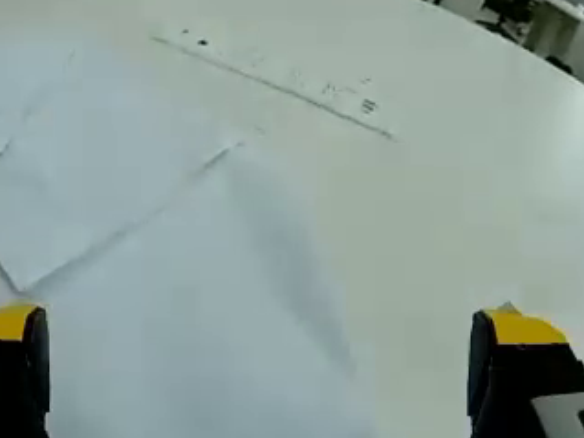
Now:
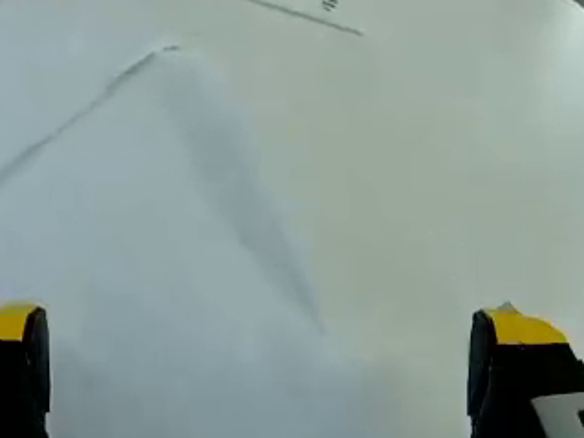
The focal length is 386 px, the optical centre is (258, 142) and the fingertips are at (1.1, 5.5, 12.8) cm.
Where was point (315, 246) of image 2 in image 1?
[353, 328]
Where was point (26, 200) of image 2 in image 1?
[118, 277]
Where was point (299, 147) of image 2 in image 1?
[343, 245]
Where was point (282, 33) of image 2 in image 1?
[330, 136]
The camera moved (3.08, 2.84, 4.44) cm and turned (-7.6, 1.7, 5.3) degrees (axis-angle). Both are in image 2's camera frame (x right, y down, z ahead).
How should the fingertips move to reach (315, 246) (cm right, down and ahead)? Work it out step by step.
Match in image 1: (353, 328)
Lens distortion: too large to triangulate
Depth by eye: about 16.5 cm
Right of the camera: about 2.5 cm
Down from the camera: about 4.6 cm
From the fingertips = (right, down, depth) - fingertips = (2.5, 4.6, 16.5) - (1.1, 5.5, 12.8) = (1.4, -0.9, 3.7) cm
Between the fingers? no
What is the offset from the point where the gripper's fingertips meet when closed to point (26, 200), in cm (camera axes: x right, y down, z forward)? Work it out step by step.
Match in image 1: (118, 277)
Lens distortion: too large to triangulate
Depth by eye: about 15.9 cm
Right of the camera: about -11.1 cm
Down from the camera: about 2.8 cm
From the fingertips = (right, down, depth) - fingertips = (-11.1, 2.8, 15.9) - (1.1, 5.5, 12.8) = (-12.2, -2.7, 3.1) cm
Between the fingers? no
